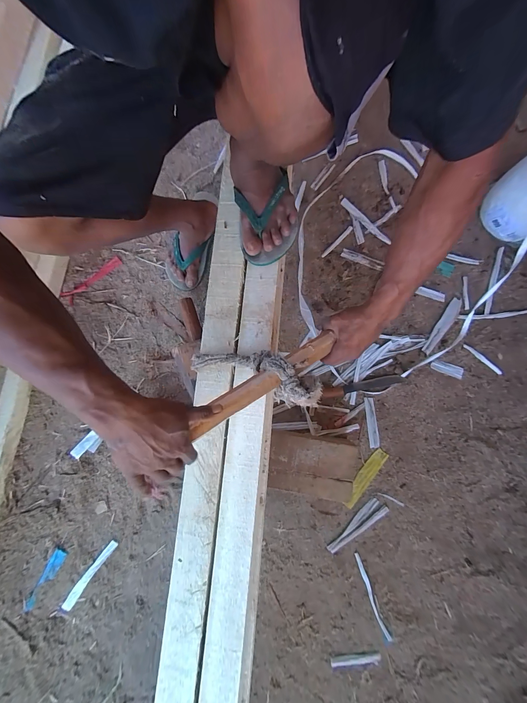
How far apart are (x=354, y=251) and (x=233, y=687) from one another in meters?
0.914

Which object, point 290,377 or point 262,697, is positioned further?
point 262,697

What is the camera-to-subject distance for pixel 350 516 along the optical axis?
0.674m

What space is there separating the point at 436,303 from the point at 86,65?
0.814 m

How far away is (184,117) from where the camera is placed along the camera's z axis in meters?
0.366

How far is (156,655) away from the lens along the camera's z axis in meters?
0.643

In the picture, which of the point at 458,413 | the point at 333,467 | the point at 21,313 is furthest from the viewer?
the point at 458,413

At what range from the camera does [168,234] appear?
0.803 m

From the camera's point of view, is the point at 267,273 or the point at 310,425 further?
the point at 310,425

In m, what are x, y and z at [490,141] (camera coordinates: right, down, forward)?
(0.216, -0.200, 0.258)

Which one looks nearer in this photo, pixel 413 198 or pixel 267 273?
pixel 413 198

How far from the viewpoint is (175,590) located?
445 millimetres

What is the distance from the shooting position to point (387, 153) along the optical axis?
781 mm

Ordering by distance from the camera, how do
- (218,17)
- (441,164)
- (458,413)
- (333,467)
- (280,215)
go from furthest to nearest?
(458,413) > (333,467) > (280,215) > (441,164) > (218,17)

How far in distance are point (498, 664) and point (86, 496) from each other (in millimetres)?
1017

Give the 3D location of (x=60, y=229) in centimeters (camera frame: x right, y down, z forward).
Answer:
(-32.5, -19.4, 43.3)

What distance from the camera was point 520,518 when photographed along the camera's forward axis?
0.648 meters

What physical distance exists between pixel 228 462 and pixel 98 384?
0.277 meters

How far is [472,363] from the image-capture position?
0.706 m

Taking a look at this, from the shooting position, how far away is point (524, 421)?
68.9cm

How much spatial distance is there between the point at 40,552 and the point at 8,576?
0.281 ft

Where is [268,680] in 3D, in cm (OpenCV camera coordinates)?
(1.0, 74.5, 61.4)

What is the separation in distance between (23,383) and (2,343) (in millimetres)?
613
